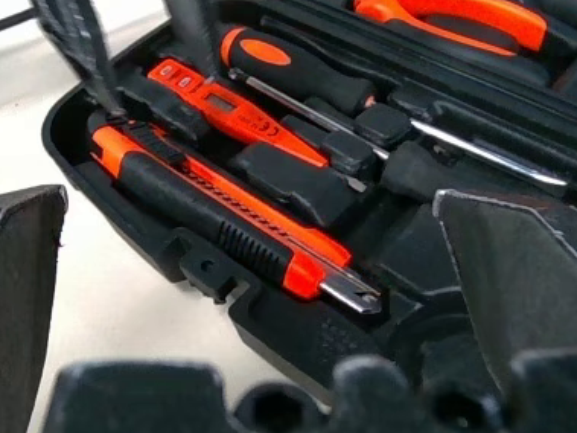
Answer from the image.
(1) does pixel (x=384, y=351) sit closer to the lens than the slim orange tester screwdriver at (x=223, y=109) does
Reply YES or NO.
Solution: YES
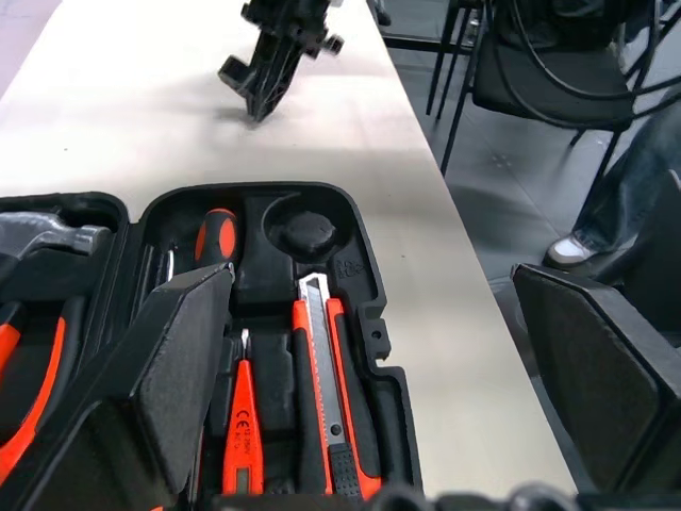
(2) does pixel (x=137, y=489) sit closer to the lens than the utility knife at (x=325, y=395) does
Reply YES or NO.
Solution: YES
